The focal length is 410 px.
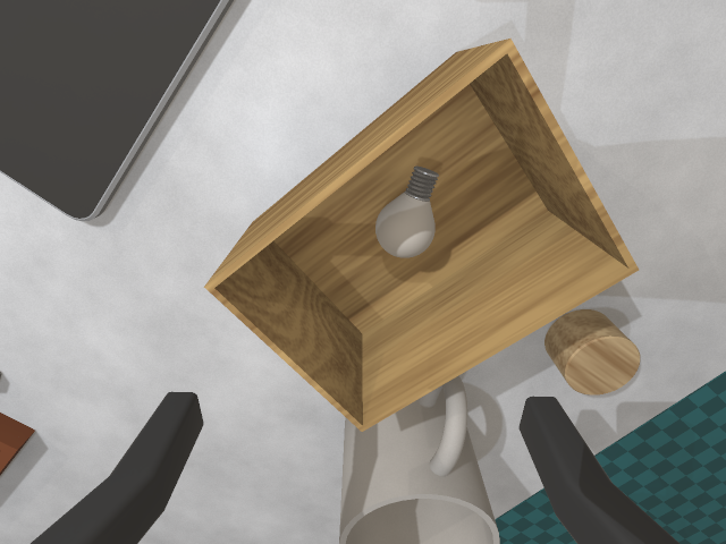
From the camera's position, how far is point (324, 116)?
0.184 meters

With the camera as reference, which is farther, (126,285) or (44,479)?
(44,479)

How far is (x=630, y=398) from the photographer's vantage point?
0.257m

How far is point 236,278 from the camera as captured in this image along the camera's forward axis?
0.518 feet

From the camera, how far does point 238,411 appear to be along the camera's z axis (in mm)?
260

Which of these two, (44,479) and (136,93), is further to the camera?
(44,479)

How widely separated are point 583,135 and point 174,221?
201mm

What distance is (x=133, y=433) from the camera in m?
0.268

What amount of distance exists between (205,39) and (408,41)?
0.083 m

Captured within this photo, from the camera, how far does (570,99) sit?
182mm

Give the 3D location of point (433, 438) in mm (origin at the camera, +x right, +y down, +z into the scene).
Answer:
(36, 85, 209)

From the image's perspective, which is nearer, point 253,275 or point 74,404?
point 253,275

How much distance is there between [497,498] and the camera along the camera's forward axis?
297mm

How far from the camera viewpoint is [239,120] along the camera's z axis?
18.5cm

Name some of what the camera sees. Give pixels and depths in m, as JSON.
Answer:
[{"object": "mug", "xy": [415, 473], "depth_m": 0.190}, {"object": "bin", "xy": [477, 263], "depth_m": 0.207}, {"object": "phone", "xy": [91, 90], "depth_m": 0.172}, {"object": "bulb", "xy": [408, 218], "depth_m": 0.176}, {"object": "cylinder", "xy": [591, 353], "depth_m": 0.207}]

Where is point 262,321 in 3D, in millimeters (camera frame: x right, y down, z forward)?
(-38, 19, 155)

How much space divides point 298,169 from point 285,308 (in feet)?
0.221

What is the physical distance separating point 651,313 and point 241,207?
9.08 inches
